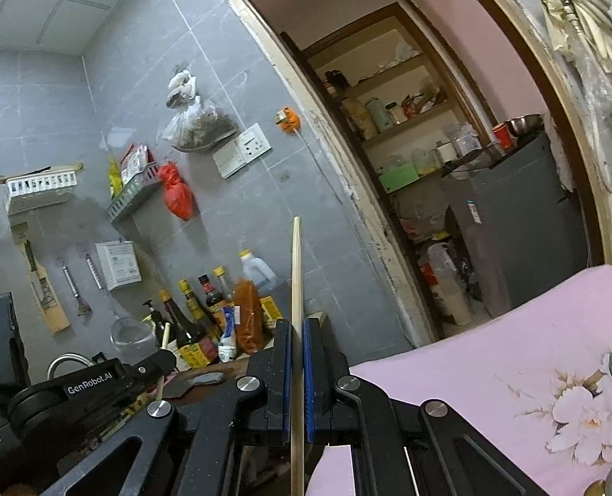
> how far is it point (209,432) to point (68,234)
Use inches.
37.9 inches
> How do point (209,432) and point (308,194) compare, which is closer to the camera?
Point (209,432)
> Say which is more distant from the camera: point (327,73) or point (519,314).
Point (327,73)
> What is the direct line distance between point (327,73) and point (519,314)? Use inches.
78.8 inches
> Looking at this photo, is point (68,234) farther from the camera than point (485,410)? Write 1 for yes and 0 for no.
1
